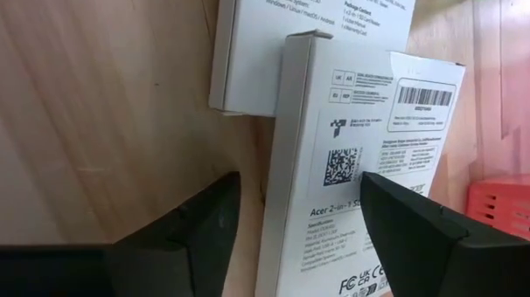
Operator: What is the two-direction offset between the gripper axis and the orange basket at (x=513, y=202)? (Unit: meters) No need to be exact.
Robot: Right 0.14 m / down 0.05 m
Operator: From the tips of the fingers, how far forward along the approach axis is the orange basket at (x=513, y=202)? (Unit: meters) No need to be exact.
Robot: ~0.06 m
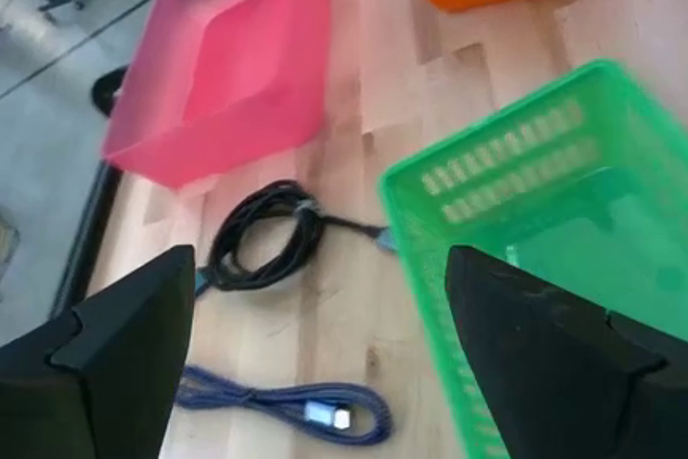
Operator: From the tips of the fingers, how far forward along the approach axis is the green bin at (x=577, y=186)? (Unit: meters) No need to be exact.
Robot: ~0.14 m
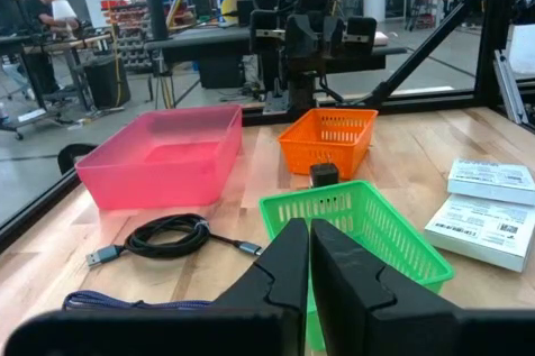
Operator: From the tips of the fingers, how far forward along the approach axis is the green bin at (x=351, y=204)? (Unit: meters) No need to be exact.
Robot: ~0.24 m
